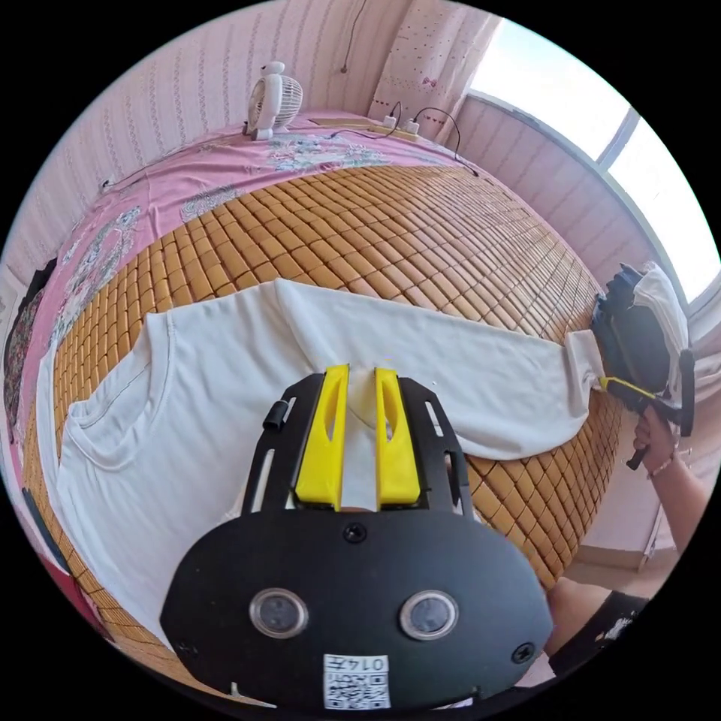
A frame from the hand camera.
> Say whether the spot at pixel x=214, y=210 is located less than 20 cm from the camera that shot this. Return a boolean.
false
> Distance of the spot at pixel x=350, y=484 from the lens? Tell me briefly.
Close to 19.6 cm.
> the depth at the spot at pixel x=238, y=321? Tell me briefly.
22.7 cm from the camera.
> Find the depth of the spot at pixel x=332, y=263. Tell me briefly.
About 28.3 cm from the camera.
